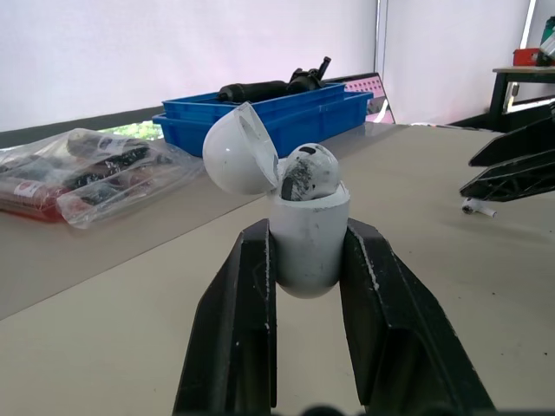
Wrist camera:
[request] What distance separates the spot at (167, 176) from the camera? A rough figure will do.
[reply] roughly 16 inches
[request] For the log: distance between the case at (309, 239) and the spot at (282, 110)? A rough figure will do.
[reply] roughly 17 inches
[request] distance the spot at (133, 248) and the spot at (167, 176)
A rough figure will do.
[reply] roughly 5 inches
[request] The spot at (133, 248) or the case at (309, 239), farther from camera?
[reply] the spot at (133, 248)
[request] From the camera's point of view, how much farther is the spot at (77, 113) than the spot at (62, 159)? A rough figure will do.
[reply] roughly 12 inches
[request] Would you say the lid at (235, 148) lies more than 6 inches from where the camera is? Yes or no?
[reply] no
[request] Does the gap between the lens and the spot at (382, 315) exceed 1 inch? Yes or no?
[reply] yes
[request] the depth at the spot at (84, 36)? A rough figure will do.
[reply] roughly 27 inches
